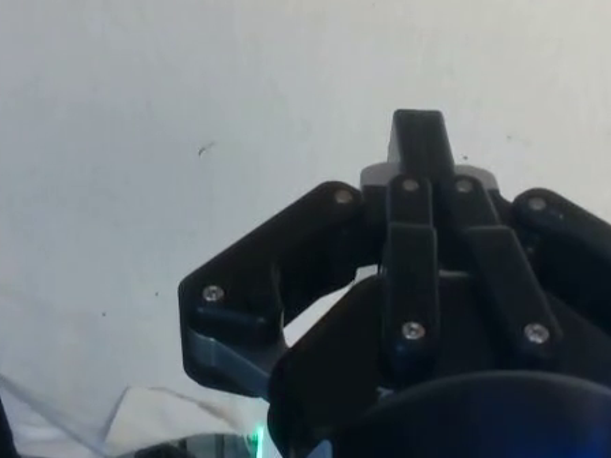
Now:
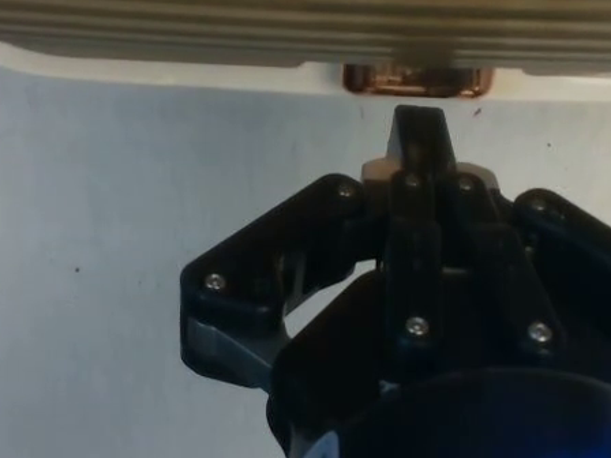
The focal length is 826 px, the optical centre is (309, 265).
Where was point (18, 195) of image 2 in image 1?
out of view
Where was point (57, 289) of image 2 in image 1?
out of view
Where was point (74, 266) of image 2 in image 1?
out of view
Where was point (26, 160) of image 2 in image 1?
out of view
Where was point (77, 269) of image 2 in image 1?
out of view
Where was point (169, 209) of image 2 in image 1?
out of view
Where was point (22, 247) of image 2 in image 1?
out of view
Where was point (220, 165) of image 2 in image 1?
out of view
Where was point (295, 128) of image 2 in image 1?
out of view
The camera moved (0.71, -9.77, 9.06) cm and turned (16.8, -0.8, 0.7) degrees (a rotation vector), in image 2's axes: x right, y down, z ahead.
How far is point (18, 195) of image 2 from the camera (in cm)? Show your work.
Same point in image 1: out of view, so can't triangulate
Estimated depth ≈ 43.1 cm
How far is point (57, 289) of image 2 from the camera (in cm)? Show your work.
Same point in image 1: out of view, so can't triangulate
Estimated depth ≈ 45.5 cm
